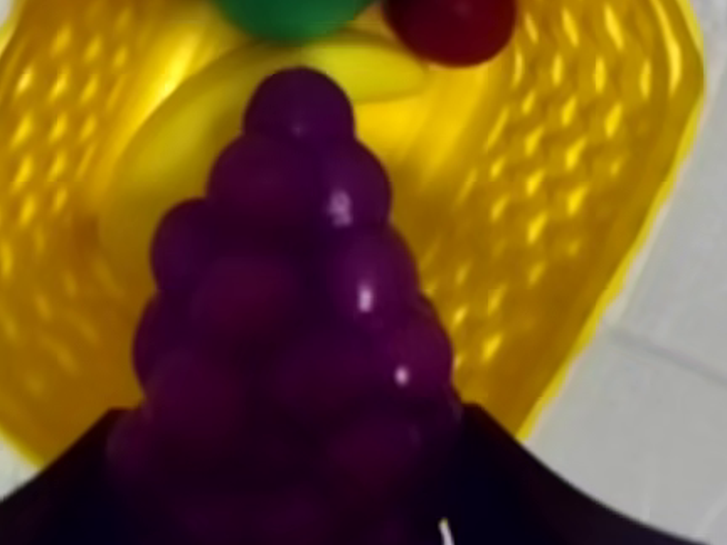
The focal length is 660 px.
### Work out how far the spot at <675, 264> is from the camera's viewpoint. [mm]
~306 mm

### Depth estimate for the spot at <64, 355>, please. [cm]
~19.3 cm

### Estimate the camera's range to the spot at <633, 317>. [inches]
~12.2 in

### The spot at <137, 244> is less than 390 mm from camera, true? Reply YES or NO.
YES

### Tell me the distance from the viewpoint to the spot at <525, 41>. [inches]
~9.4 in

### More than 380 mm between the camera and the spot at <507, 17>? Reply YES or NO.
NO

